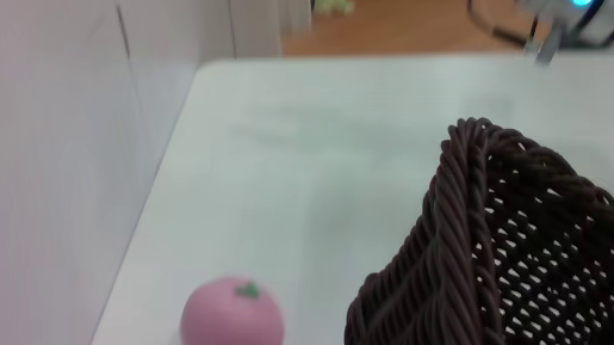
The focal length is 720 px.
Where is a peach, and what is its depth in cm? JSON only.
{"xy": [233, 327], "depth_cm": 43.2}
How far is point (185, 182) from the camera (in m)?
0.627
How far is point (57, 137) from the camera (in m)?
0.454
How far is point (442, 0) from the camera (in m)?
2.528
